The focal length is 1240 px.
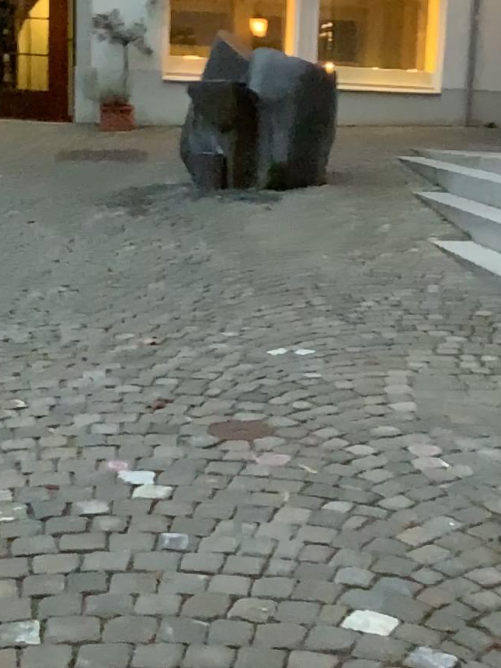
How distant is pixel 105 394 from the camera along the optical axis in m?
4.24

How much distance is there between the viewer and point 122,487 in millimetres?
3408

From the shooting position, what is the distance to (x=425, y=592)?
281cm

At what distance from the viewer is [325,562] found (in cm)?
296

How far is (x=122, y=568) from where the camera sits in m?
2.92

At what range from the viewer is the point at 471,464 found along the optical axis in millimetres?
3615

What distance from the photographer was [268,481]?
11.4 feet
